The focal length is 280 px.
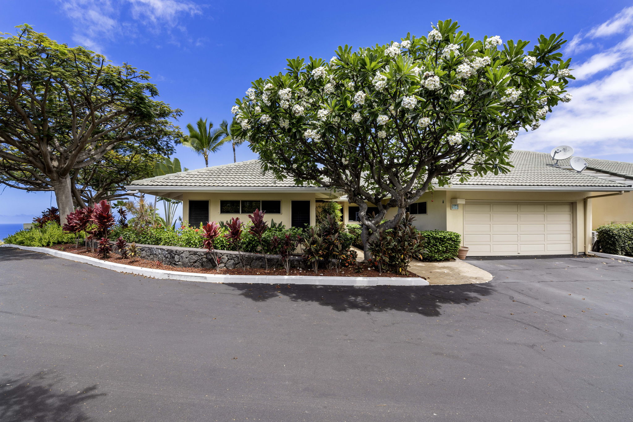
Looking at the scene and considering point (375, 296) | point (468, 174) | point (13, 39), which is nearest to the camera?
point (375, 296)

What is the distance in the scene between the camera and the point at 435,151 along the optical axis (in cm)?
688

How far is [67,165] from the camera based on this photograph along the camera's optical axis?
47.3 feet

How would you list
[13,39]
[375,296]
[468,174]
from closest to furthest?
[375,296] < [468,174] < [13,39]

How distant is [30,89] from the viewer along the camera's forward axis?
41.8 ft

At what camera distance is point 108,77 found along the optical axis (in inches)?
491

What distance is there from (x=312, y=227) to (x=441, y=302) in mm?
3873

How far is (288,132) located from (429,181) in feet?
13.0

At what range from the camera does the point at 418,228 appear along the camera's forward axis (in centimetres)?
1385

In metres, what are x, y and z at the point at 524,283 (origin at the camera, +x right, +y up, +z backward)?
(5.71, -1.99, -7.64)

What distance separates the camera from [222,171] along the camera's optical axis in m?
12.7

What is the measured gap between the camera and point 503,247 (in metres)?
11.8

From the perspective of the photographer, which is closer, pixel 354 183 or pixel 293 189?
pixel 354 183

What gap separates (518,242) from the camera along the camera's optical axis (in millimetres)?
11898

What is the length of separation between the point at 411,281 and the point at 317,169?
420cm

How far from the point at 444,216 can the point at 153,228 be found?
38.8 ft

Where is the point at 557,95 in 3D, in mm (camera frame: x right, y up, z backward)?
(5070, 2436, -5855)

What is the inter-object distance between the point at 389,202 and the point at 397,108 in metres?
3.09

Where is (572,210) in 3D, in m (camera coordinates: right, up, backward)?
(11.19, 0.01, -12.15)

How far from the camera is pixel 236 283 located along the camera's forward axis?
7.23 meters

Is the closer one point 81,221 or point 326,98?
point 326,98

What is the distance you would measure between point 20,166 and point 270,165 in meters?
20.3

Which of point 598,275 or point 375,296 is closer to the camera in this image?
point 375,296
